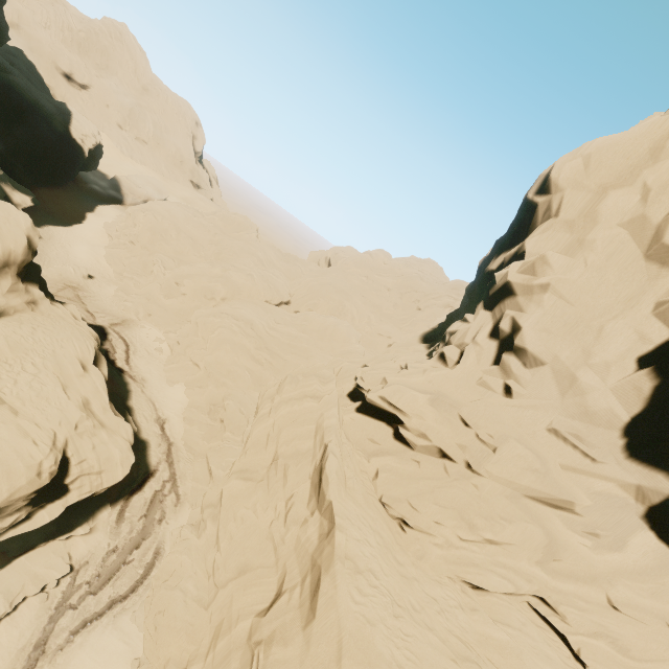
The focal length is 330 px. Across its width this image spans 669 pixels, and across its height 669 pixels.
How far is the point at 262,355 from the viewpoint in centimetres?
3544

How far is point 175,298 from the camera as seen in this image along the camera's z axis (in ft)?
144

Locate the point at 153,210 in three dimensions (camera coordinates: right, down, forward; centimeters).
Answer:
(-2689, -1837, 4959)

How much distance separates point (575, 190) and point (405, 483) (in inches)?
499

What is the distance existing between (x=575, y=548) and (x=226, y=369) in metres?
29.7

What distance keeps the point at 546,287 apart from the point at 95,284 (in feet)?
162

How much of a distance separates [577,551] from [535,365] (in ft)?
24.9

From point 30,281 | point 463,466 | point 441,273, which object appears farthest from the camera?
point 441,273

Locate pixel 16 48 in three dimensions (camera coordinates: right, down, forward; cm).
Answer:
(-5641, -5067, 5928)

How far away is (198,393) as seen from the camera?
34.0 m

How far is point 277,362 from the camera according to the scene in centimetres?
3550

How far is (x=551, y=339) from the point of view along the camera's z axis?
470 inches

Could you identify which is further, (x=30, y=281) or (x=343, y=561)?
(x=30, y=281)

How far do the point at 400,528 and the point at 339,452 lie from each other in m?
3.98

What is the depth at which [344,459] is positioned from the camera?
43.5 feet

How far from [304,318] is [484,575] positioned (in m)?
31.9

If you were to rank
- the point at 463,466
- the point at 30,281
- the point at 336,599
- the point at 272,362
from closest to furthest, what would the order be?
1. the point at 336,599
2. the point at 463,466
3. the point at 30,281
4. the point at 272,362

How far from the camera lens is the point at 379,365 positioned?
17266 millimetres

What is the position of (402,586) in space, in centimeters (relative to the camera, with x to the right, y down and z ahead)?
(208, 768, 1017)

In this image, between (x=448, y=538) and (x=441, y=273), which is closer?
(x=448, y=538)

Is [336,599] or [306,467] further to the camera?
[306,467]

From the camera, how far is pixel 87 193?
61.6m

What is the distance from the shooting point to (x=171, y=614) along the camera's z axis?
13570 mm
